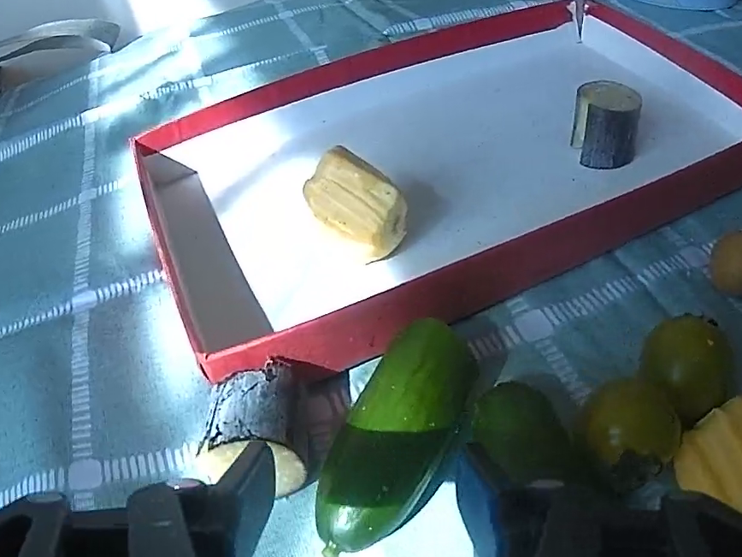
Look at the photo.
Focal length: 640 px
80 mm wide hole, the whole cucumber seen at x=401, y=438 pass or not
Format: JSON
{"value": true}

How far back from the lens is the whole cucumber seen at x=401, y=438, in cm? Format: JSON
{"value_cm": 18.4}

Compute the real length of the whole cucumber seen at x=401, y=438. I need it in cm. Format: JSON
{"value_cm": 7.9}

